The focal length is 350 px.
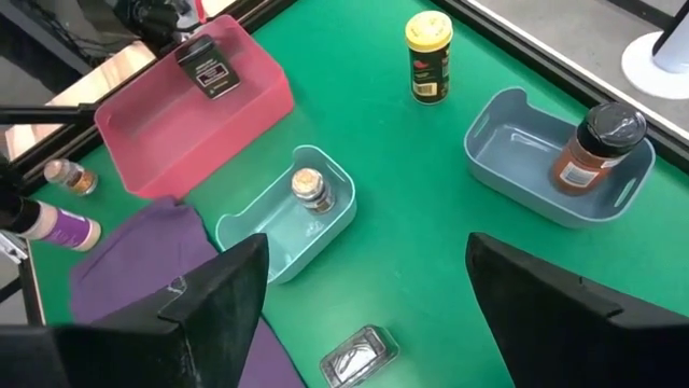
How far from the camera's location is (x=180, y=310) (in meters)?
0.061

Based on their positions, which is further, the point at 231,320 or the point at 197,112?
the point at 197,112

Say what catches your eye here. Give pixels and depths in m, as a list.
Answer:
- black-lidded jar [592,146]: 0.296 m
- pale teal bin [286,220]: 0.441 m
- dark flat tin [210,68]: 0.514 m
- grey-blue bin [544,162]: 0.394 m
- pink bin [199,113]: 0.555 m

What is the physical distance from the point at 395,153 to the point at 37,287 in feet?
1.799

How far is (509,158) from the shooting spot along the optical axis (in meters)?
0.405

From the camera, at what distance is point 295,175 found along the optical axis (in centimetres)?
39.7

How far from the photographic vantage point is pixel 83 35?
147.5cm

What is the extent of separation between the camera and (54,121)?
0.523 metres

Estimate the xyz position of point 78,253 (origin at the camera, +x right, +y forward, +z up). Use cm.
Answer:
(-38.9, 50.7, -9.0)

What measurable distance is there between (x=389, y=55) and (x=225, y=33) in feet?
0.853

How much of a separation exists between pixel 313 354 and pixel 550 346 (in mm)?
342

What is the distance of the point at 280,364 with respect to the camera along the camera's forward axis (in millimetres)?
378

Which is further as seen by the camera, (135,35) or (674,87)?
(674,87)

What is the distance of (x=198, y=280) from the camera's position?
0.237ft

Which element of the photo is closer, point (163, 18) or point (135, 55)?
point (163, 18)

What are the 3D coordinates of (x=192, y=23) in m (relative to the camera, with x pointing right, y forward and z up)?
(-0.250, 0.573, 0.279)

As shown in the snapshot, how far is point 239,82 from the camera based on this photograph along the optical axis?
0.557m

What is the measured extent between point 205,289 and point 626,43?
5.896 feet
